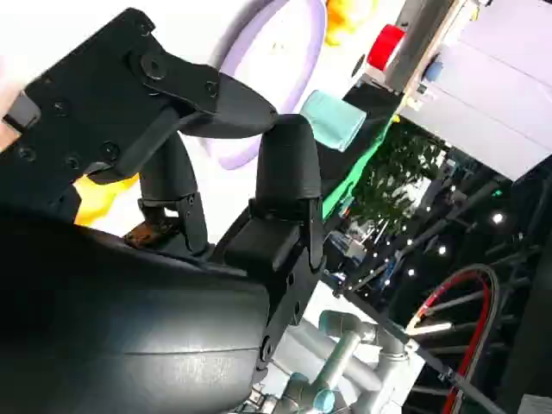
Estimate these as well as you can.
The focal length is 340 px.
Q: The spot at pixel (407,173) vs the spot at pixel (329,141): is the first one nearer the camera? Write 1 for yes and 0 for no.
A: 0
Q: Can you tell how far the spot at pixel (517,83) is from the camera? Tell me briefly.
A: Depth: 205 centimetres.
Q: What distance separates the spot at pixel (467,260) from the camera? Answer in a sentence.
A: I'd say 399 centimetres.
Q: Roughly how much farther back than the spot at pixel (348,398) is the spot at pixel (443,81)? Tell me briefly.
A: Close to 64 centimetres.
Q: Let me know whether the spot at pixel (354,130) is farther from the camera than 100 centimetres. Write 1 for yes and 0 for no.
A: 0
